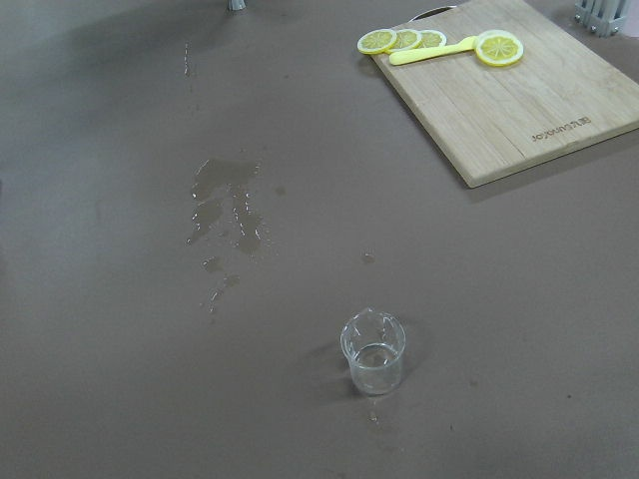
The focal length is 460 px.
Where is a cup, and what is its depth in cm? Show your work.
Position in the image: (373, 336)
Opposite edges: (372, 308), (372, 394)
Size in the image = 394 − 308 = 86 px
True size ≈ 8.1 cm
Depth = focal length × true size / size in the image = 460 × 8.1 / 86 = 43.3 cm
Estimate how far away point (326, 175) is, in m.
0.556
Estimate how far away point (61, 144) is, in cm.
68.8
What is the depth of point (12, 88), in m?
0.820
